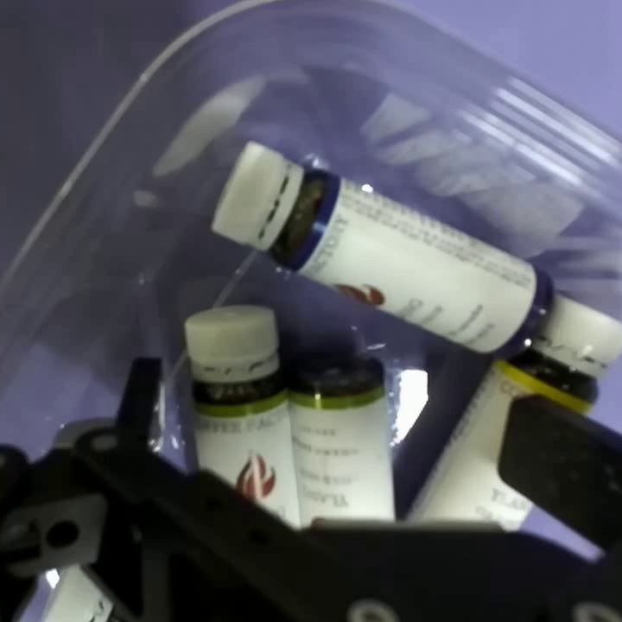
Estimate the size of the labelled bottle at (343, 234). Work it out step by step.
Real size ~ 8.4 cm
Opposite edges: (226, 182), (541, 324)
Size in pixels = sqrt((541 - 226)**2 + (324 - 182)**2) = 346 px
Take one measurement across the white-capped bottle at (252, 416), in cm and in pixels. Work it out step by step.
Real size ~ 2.2 cm
Opposite edges: (196, 423), (287, 413)
Size in pixels = sqrt((287 - 196)**2 + (423 - 413)**2) = 92 px
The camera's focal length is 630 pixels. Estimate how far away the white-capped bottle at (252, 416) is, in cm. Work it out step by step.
Distance from the camera = focal length * real size / size in pixels = 630 * 2.2 / 92 = 15.1 cm
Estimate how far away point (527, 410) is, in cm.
14.6
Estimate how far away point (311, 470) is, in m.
0.15
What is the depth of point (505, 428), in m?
0.16
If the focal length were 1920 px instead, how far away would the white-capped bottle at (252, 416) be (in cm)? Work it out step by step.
Distance from the camera = focal length * real size / size in pixels = 1920 * 2.2 / 92 = 45.9 cm
